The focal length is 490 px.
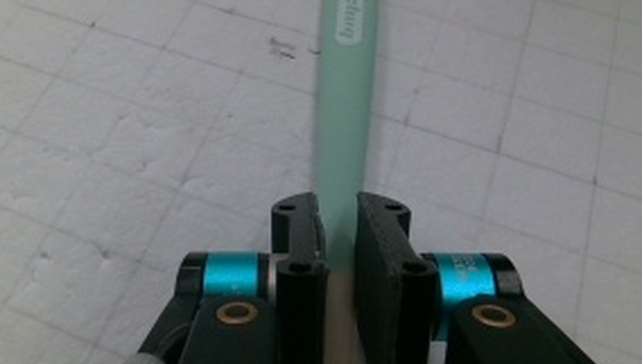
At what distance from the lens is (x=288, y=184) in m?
0.118

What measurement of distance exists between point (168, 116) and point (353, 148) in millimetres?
51

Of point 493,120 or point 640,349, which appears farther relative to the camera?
point 493,120

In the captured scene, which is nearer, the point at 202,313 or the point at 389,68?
the point at 202,313

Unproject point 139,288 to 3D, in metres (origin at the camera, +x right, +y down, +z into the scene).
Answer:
(-0.041, 0.024, 0.106)

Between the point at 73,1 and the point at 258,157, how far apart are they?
79 mm

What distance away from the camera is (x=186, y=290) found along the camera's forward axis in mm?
74

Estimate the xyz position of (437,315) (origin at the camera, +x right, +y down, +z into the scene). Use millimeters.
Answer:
(17, 20, 74)

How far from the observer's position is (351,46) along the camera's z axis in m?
0.130

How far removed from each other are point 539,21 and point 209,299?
0.427ft

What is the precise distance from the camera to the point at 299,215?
85mm

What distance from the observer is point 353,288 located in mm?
93

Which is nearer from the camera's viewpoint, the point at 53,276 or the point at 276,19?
the point at 53,276

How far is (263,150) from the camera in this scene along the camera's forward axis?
0.125 m

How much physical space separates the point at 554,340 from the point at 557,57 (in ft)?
0.343

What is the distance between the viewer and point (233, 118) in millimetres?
129

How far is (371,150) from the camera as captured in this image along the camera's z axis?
0.120 meters
